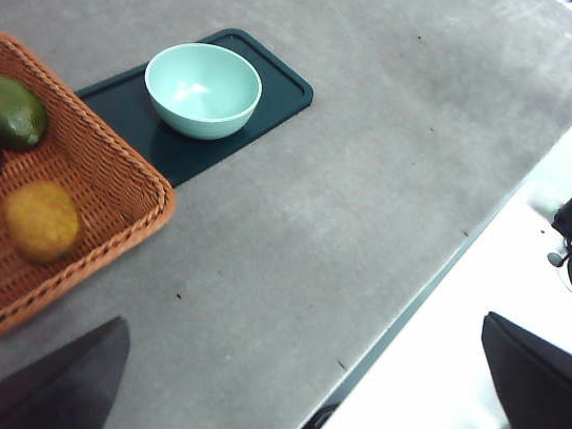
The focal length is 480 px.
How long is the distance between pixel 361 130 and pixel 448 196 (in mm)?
136

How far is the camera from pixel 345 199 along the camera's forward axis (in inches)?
21.07

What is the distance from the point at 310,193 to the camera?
1.742 feet

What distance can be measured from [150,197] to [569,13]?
87.6 centimetres

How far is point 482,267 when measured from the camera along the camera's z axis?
0.514m

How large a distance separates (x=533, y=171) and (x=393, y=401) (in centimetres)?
37.3

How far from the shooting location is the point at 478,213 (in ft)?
1.831

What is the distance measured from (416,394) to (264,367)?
13.9cm

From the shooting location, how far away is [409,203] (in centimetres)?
54.8

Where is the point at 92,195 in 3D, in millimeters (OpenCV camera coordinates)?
(-187, -19, 471)

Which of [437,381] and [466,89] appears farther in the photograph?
[466,89]

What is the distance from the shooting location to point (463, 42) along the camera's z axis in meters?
0.760

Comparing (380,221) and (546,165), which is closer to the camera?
(380,221)

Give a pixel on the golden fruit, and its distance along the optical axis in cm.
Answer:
(42, 220), 39.5 cm

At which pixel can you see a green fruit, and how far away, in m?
[8,110], 0.447 m

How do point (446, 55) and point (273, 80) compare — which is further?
point (446, 55)

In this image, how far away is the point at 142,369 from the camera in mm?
397

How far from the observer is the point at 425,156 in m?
0.598

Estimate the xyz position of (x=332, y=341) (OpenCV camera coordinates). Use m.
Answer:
(0.043, 0.117, 0.438)
